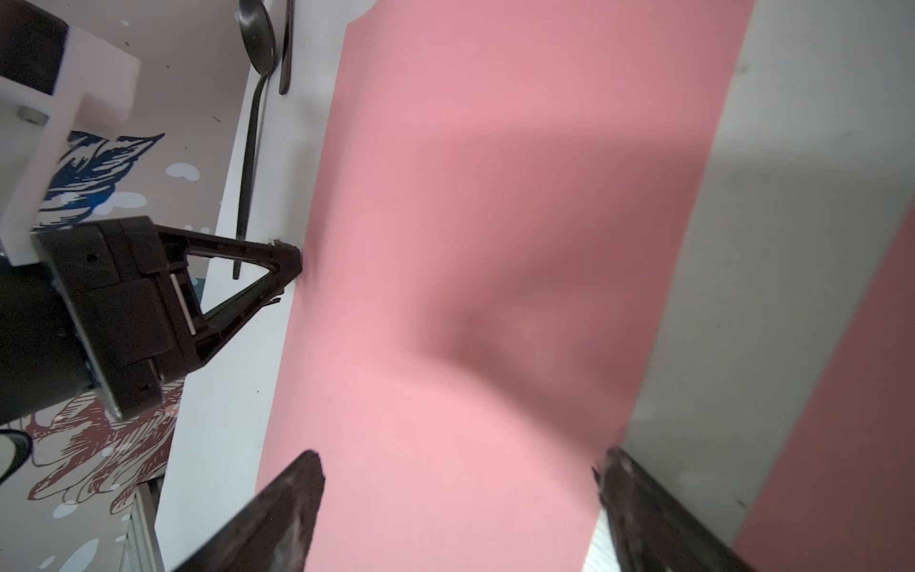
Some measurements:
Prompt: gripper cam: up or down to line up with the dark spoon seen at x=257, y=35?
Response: Up, in its own frame.

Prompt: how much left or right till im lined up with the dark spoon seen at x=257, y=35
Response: Should be 15 cm left.

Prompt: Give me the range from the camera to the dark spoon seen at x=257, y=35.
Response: Around 24 cm.

